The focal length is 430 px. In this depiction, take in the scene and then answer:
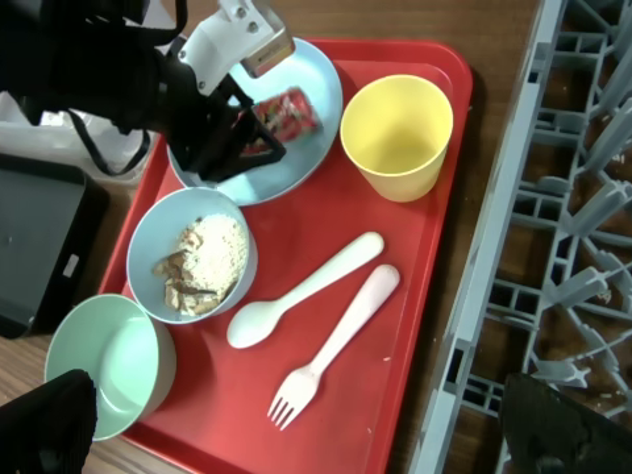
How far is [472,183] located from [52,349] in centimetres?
39.4

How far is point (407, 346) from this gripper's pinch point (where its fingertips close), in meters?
0.243

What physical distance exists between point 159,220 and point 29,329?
169 mm

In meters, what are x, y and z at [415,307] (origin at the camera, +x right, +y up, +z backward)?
(0.075, -0.054, -0.328)

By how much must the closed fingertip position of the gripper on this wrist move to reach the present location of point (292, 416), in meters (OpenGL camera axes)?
(-0.014, -0.108, -0.242)

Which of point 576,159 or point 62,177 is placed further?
point 62,177

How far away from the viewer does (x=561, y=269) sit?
311 millimetres

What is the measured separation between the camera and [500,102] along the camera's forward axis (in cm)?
36.8

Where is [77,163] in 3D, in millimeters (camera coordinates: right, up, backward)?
(-280, 86, -485)

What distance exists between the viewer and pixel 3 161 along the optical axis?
0.497 meters

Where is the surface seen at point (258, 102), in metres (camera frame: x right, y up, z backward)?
(-0.056, 0.132, -0.414)

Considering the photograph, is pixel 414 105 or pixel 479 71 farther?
pixel 479 71

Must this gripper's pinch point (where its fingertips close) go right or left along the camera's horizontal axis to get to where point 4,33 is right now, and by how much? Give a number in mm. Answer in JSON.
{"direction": "left", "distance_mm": 149}

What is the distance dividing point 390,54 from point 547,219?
7.97 inches

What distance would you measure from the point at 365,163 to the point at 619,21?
0.227m

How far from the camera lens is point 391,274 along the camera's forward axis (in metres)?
0.344

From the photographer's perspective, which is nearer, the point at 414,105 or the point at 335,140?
the point at 414,105

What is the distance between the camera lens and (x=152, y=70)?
0.916 feet

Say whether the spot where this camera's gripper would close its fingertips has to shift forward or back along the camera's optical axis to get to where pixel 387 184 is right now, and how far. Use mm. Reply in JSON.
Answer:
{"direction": "forward", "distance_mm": 215}

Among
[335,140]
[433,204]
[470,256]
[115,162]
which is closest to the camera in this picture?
[470,256]

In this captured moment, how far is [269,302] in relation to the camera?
14.59 inches

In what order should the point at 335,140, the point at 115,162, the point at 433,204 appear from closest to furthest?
the point at 433,204, the point at 335,140, the point at 115,162

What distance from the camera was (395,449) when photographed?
0.319 m

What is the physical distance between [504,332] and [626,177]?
14.5 cm

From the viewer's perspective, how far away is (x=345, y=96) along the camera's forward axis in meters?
0.409

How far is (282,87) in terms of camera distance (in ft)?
1.407

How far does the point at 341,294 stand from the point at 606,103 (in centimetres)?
24.6
